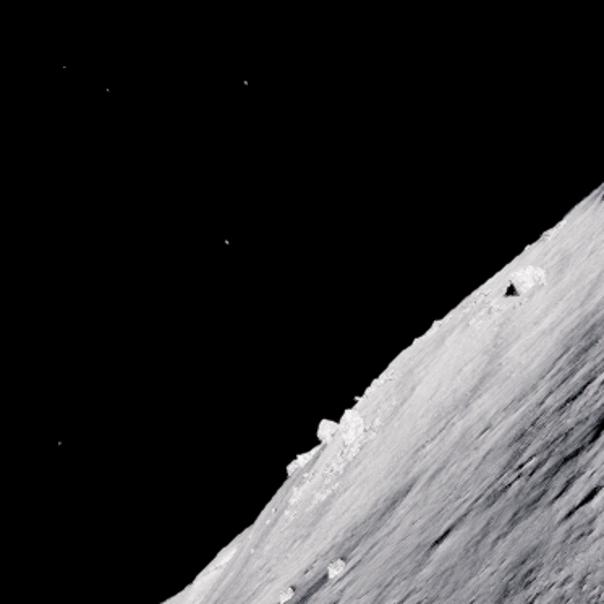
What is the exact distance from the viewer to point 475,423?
29.7 meters

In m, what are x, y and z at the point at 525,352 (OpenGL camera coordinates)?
(15.68, -3.59, -34.15)

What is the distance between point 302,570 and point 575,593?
30.9 m

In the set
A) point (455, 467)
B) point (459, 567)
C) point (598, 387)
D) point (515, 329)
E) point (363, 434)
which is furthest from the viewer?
point (363, 434)

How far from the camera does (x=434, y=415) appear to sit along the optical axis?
40.3 m

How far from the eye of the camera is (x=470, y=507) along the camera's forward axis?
17.6 metres

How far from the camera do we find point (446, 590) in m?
13.2

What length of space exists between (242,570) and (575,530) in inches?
2365

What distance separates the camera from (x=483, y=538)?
46.4 ft

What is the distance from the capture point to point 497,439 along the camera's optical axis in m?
22.6

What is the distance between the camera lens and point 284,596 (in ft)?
105

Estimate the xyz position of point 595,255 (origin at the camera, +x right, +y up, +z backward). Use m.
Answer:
(24.34, 3.79, -40.29)

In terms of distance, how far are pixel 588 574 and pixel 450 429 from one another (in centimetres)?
2569

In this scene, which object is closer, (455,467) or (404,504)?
(455,467)

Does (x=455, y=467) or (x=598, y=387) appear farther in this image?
(x=455, y=467)

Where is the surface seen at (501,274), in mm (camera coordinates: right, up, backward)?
(24583, 3173, -60892)

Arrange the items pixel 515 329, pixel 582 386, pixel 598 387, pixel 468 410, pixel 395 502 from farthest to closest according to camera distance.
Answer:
pixel 515 329 > pixel 468 410 > pixel 395 502 > pixel 582 386 > pixel 598 387

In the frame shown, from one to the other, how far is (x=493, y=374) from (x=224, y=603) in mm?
37289

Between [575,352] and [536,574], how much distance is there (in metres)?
17.0

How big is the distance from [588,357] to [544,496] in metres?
10.9

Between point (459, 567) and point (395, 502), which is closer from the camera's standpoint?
point (459, 567)

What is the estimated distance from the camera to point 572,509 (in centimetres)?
1109

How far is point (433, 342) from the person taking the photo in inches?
2335
